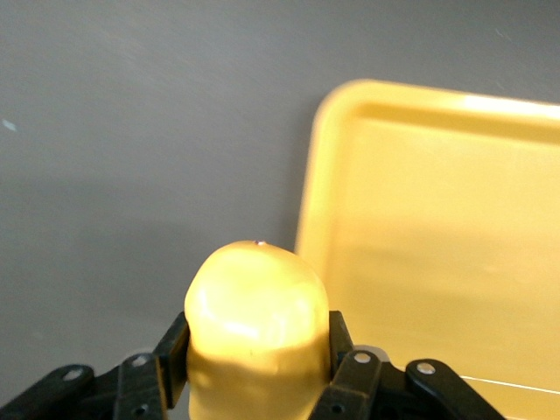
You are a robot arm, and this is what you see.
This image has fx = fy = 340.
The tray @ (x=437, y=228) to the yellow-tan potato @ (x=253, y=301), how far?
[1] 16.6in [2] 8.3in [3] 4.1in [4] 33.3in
2
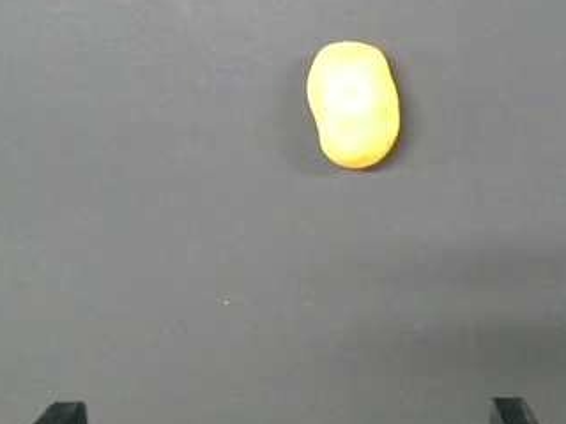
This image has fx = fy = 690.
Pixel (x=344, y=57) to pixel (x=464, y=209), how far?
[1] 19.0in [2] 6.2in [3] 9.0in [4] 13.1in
2
